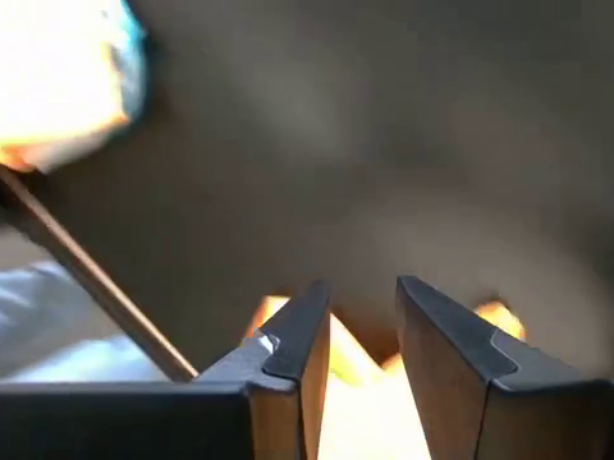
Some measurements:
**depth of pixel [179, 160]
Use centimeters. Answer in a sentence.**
Measured from the camera, pixel [179, 160] is 32.5 cm away.

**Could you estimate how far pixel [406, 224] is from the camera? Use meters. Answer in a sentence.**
From where the picture was taken, pixel [406, 224] is about 0.300 m away.

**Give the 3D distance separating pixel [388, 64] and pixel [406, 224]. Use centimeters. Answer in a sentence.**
The real-world distance between pixel [388, 64] and pixel [406, 224] is approximately 11.1 cm.

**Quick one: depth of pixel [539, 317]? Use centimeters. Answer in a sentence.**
From where the picture was taken, pixel [539, 317] is about 29.5 cm away.

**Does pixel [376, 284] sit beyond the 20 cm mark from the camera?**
Yes

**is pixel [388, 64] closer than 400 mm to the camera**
Yes

